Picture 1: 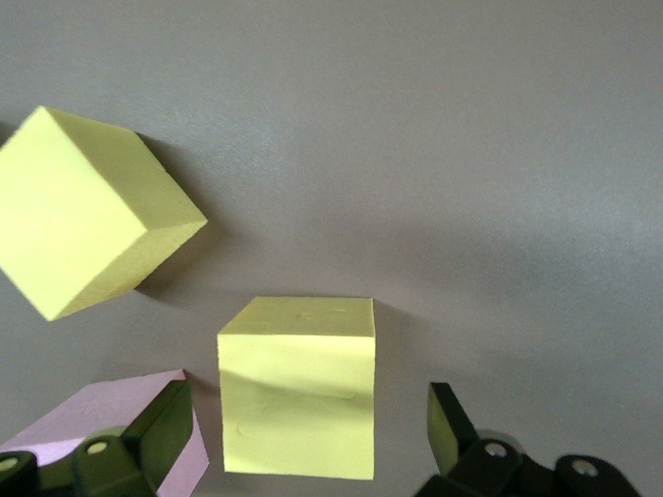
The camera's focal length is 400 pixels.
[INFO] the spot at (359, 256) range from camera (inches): 8.2
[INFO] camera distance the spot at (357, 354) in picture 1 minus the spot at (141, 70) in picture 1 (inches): -2.0
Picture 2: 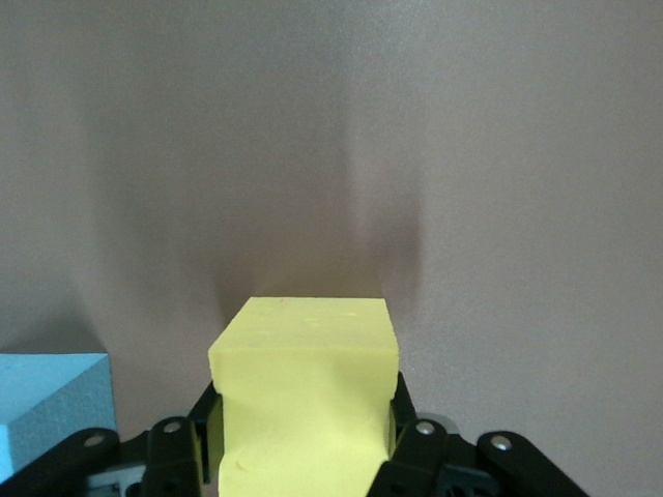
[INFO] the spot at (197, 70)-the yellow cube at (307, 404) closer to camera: yellow cube at (307, 404)
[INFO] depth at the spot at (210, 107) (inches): 6.7
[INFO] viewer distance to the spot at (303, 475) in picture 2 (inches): 5.2
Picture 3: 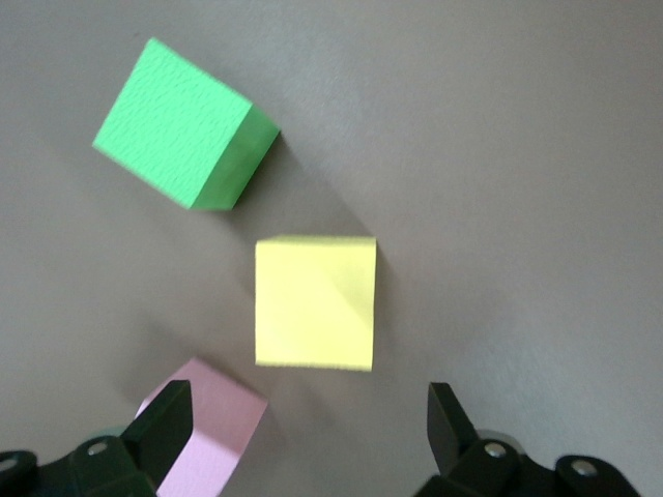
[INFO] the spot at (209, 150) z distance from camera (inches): 7.7
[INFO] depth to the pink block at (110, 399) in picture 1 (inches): 8.1
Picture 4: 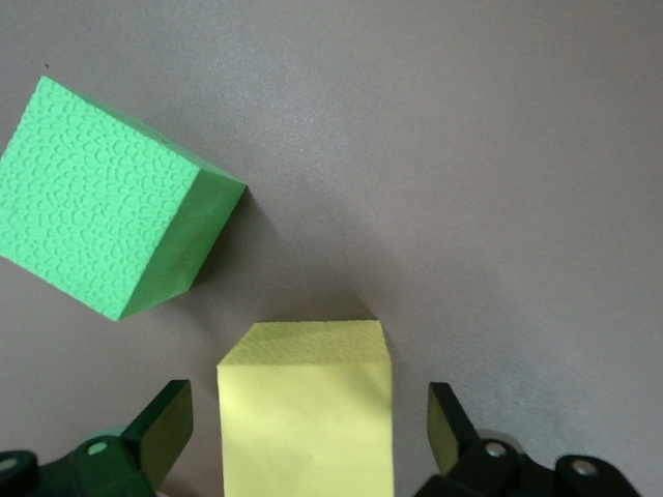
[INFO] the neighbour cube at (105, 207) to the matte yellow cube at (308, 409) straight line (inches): 3.8
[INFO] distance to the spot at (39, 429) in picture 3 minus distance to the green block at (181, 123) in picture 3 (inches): 3.7
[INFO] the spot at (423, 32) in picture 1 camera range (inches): 7.6
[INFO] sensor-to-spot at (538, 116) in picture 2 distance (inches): 6.7
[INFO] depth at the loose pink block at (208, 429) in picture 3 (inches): 8.7
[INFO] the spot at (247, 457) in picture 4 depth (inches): 5.5
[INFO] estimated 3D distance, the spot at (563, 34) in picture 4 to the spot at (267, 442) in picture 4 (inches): 8.3
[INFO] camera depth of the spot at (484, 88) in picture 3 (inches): 9.3
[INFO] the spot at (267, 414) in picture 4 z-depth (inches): 5.4
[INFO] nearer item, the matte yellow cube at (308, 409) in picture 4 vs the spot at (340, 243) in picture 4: matte yellow cube at (308, 409) in picture 4
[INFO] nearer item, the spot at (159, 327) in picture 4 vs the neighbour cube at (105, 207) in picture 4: neighbour cube at (105, 207) in picture 4
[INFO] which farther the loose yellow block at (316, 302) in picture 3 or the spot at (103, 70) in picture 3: spot at (103, 70) in picture 3
